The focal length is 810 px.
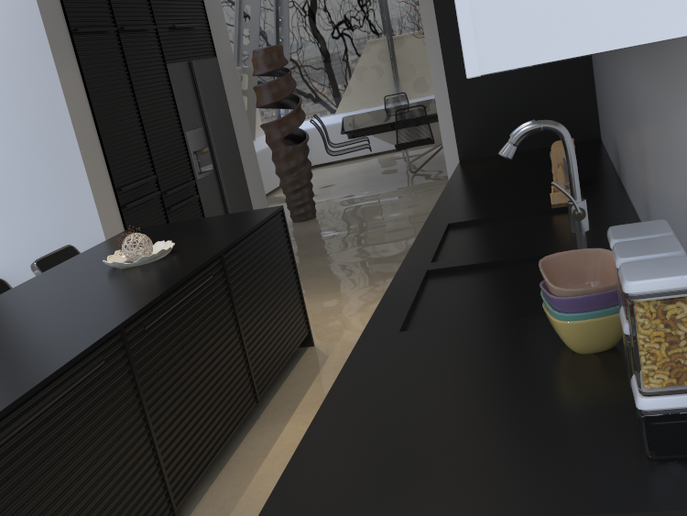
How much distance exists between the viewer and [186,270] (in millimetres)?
3440

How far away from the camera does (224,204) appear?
7.25 metres

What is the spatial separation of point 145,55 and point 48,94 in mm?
1203

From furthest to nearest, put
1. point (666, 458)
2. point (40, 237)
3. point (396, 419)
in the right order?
point (40, 237), point (396, 419), point (666, 458)

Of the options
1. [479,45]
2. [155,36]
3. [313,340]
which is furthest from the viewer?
[155,36]

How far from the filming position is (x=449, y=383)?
1.77 metres

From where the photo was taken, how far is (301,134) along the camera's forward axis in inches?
345

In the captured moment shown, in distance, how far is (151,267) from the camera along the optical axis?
366 cm

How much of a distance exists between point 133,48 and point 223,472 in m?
3.79

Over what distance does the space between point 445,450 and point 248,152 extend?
671 cm

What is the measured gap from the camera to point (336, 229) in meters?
7.96

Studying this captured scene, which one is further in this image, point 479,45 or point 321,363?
point 321,363

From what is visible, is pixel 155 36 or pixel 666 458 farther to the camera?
pixel 155 36

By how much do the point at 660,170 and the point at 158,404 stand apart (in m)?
1.93

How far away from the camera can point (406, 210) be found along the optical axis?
8.19m

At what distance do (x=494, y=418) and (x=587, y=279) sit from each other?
1.58ft

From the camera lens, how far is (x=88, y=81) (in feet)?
18.1

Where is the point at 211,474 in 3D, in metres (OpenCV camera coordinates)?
(-0.57, 0.93, 3.47)

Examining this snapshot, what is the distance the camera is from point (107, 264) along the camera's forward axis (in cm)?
376

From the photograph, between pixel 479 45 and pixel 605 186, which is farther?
pixel 605 186

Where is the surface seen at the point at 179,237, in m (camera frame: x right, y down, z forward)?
(-0.86, -0.10, 4.25)

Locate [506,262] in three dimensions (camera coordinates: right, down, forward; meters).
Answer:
(0.53, 0.02, 2.63)

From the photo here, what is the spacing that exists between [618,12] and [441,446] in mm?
836
